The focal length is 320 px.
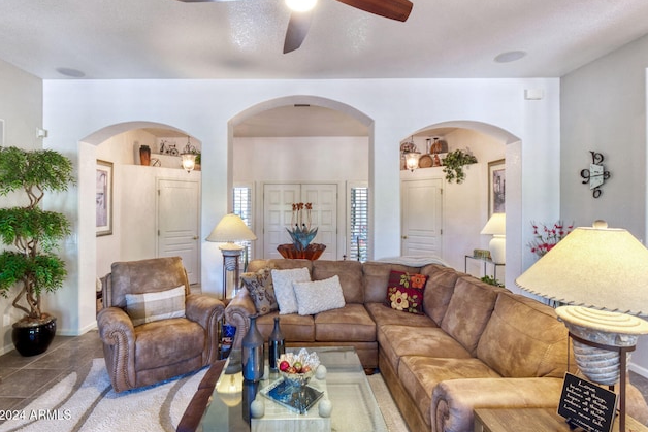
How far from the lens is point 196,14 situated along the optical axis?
242 cm

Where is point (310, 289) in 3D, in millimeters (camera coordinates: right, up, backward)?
(-131, -691, -3052)

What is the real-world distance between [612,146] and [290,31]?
3.14 m

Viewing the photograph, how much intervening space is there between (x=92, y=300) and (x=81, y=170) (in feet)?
5.07

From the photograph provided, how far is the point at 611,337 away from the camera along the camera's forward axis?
1141 millimetres

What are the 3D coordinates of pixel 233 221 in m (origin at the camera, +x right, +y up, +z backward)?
(-0.95, -0.05, -3.41)

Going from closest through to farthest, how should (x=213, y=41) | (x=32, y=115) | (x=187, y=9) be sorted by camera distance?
1. (x=187, y=9)
2. (x=213, y=41)
3. (x=32, y=115)

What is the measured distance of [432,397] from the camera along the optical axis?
156 centimetres

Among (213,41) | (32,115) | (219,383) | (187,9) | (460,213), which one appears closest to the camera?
(219,383)

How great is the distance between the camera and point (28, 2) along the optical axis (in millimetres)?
2270

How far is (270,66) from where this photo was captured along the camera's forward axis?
3317 mm

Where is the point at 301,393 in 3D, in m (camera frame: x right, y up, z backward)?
(-0.12, -0.95, -1.74)

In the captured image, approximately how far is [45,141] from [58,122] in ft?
0.86

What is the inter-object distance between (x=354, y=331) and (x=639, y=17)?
3319 mm

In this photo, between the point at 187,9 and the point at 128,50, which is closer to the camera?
the point at 187,9

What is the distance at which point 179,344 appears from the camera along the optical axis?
8.63 ft

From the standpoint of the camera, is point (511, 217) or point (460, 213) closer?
point (511, 217)

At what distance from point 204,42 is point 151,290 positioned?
2.26 meters

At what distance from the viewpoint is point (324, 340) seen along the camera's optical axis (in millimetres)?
2781

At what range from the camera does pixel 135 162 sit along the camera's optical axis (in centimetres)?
557

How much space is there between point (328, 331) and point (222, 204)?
193 cm

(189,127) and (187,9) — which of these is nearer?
(187,9)

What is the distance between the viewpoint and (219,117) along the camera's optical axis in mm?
3711
